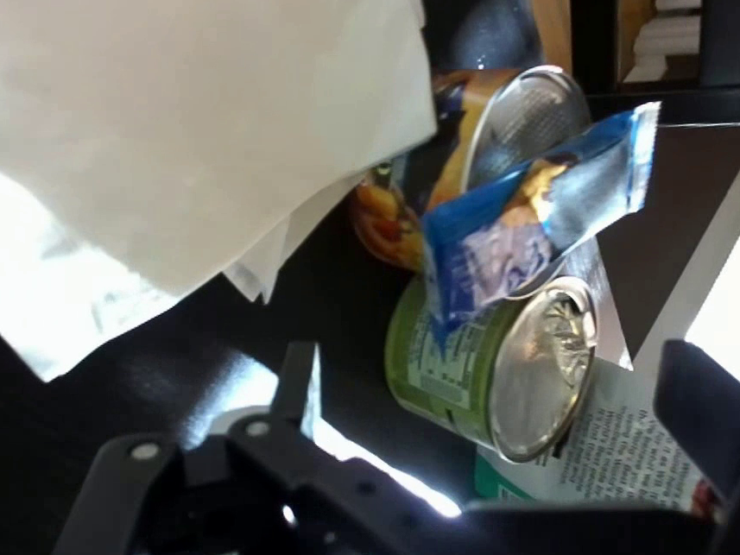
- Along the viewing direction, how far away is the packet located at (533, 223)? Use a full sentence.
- The distance between the lens and the packet located at (533, 223) is 21.6 centimetres.
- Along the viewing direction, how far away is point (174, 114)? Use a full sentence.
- The distance between the lens and point (174, 114) is 18.9 centimetres.
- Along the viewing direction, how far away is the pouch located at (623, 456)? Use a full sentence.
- The distance between the lens and the pouch located at (623, 456) is 29.9 centimetres.
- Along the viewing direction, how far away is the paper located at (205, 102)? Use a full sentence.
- The distance between the lens and the paper located at (205, 102) is 19.4 centimetres.
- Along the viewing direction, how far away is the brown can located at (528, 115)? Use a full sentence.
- The distance between the lens and the brown can located at (528, 115) is 22.4 centimetres.
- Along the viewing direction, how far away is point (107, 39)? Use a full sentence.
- The distance between the lens and point (107, 39) is 17.3 centimetres.
